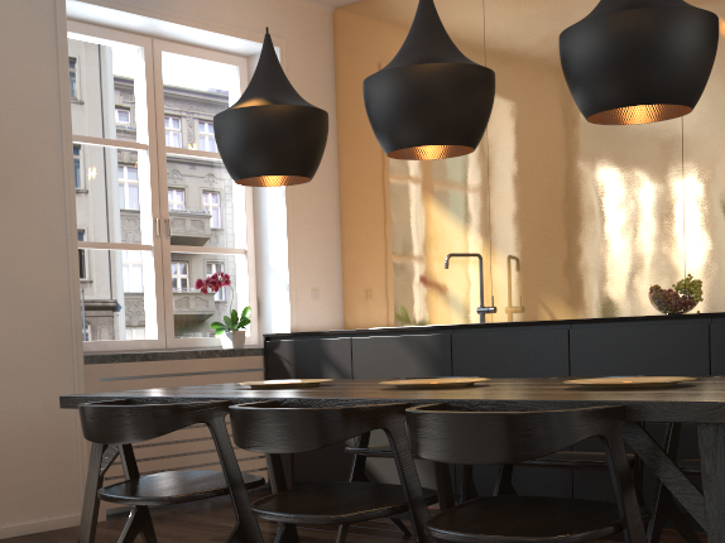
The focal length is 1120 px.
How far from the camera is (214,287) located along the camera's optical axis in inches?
236

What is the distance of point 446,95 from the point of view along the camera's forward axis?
3406 mm

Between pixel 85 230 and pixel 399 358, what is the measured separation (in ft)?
160

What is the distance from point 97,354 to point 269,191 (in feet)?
4.80

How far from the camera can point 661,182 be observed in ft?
17.9

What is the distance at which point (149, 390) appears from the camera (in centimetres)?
404

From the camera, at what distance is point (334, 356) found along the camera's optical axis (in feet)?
19.1

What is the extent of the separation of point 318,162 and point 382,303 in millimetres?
2599

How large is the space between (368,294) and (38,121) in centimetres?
223

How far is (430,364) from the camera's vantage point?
5.42 meters

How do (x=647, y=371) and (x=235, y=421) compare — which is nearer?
(x=235, y=421)

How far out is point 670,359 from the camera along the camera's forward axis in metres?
4.64

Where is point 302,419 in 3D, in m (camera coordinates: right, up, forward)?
(-0.15, -0.37, 2.77)

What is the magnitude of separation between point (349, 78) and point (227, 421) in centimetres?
218

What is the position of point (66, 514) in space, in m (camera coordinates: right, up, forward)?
(-1.40, -1.14, 5.12)

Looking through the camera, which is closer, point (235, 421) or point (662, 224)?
point (235, 421)

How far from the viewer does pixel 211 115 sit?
6262 centimetres

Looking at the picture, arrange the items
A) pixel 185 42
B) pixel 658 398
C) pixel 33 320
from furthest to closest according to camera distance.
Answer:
pixel 185 42 → pixel 33 320 → pixel 658 398

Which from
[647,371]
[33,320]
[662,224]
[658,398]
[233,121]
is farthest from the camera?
[662,224]

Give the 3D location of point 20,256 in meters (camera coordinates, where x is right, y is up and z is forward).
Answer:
(-1.56, 0.07, 5.07)

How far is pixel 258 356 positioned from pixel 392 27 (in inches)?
79.3

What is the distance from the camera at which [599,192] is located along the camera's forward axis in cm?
566

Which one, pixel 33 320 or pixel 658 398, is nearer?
pixel 658 398
